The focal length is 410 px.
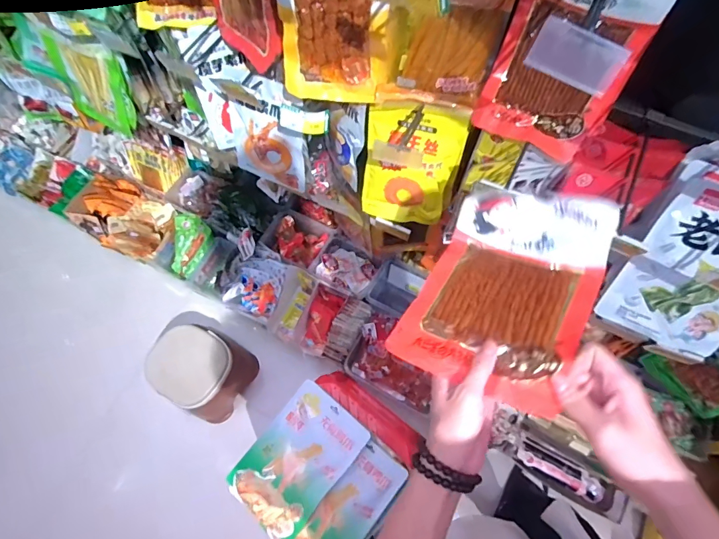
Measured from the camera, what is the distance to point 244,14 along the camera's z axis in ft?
2.307

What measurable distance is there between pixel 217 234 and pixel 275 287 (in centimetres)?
29.3

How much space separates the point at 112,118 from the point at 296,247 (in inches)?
24.63

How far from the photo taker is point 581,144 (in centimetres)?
64.4

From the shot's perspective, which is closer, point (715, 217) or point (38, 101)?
point (715, 217)

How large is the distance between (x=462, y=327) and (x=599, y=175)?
1.328 feet

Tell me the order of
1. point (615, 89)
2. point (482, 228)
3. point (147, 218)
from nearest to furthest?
point (482, 228) → point (615, 89) → point (147, 218)

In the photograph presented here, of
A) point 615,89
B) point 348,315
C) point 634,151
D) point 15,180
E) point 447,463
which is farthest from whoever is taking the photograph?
point 15,180

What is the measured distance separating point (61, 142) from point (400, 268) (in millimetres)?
1461

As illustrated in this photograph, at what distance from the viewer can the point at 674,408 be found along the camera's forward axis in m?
1.117

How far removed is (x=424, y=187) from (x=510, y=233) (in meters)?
0.329

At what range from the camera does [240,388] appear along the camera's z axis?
4.722ft

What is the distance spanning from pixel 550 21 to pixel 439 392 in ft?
1.195

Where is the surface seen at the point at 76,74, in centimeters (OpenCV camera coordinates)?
(-68.7, -47.4, 99.1)

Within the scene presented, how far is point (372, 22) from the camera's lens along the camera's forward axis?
0.609 meters

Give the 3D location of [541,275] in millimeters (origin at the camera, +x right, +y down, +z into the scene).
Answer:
(209, 7, 468)

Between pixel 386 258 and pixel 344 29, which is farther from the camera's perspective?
pixel 386 258

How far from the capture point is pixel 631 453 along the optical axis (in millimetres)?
330

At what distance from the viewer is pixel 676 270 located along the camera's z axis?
69.1cm

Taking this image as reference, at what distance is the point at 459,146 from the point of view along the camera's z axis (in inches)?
29.65

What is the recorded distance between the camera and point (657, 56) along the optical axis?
2.153 ft

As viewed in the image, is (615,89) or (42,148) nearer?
(615,89)

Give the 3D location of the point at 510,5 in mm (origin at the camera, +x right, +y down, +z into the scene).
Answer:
(215, -375, 579)
